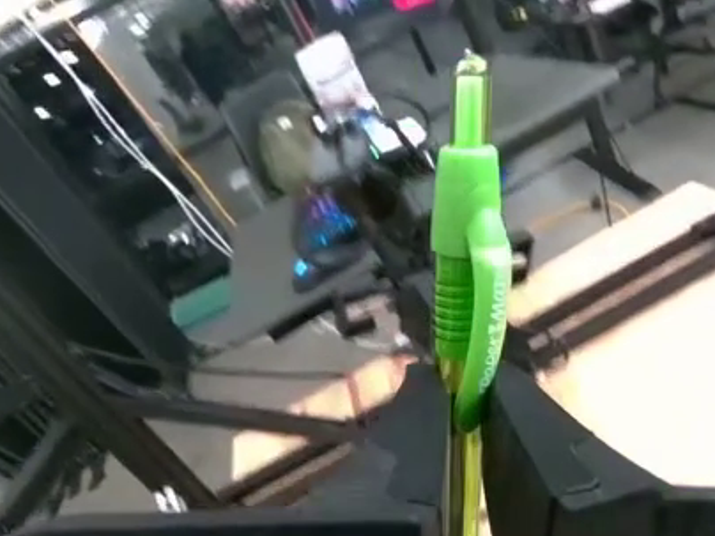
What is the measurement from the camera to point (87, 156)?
3.38 metres

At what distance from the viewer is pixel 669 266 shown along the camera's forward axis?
26.08 inches

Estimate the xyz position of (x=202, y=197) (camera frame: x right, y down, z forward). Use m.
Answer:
(-0.897, -0.413, 3.463)

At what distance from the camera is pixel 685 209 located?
2.437ft

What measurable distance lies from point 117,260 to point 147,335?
0.44 meters

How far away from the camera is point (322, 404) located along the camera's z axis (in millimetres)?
803

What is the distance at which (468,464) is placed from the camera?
94 mm

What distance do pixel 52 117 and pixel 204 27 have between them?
969 millimetres

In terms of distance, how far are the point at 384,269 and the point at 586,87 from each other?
0.63 meters

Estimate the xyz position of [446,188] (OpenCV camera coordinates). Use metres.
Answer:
(0.014, -0.012, 0.090)

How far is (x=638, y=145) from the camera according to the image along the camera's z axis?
2.73 metres

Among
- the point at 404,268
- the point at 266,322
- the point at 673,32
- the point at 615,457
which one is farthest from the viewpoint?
the point at 673,32

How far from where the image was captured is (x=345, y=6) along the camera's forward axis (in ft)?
3.73

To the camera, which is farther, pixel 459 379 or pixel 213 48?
pixel 213 48

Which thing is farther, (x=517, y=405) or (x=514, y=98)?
(x=514, y=98)

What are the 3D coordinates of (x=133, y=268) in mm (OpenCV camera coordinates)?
(-1225, 2, 3271)

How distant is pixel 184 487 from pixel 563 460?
65.4 cm

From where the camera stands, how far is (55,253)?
261.8 cm

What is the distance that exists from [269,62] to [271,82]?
1.259ft

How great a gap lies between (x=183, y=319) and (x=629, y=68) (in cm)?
298.6

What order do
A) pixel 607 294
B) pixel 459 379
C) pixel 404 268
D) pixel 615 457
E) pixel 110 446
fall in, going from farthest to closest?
1. pixel 607 294
2. pixel 110 446
3. pixel 404 268
4. pixel 459 379
5. pixel 615 457

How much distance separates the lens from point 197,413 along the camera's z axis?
1.973 feet
